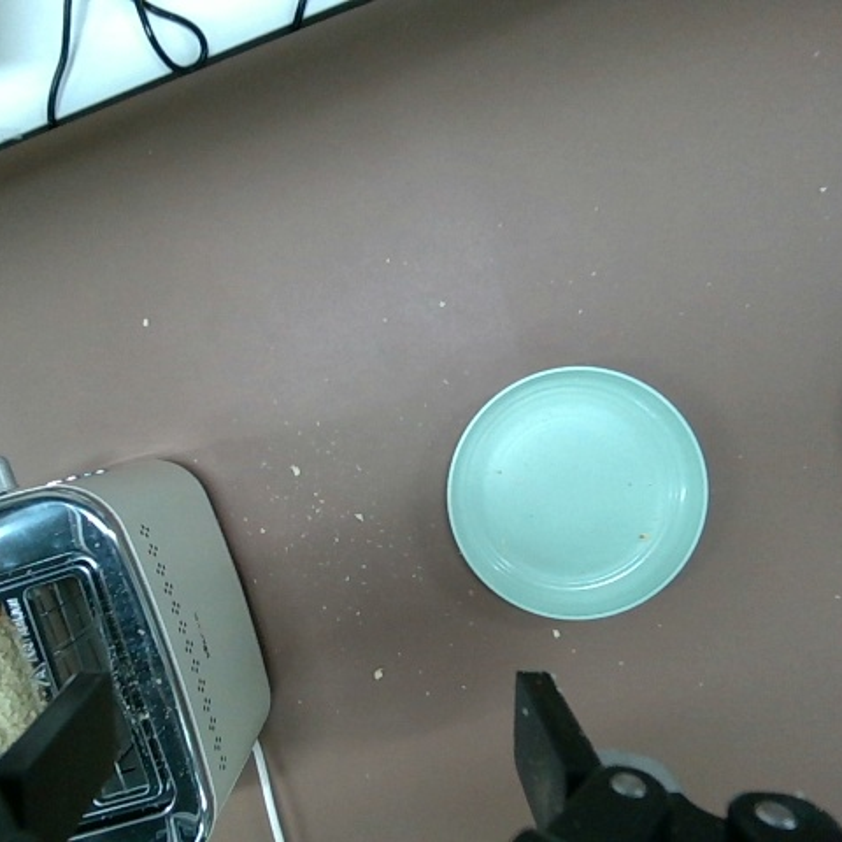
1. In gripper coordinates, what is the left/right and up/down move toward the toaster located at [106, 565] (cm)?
left: 13.8; down: 3.8
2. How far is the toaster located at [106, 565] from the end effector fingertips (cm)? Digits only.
27.0
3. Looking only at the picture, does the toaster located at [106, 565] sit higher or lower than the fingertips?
higher
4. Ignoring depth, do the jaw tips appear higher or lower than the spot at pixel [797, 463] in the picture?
lower
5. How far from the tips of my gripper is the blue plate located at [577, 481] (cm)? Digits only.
41.9
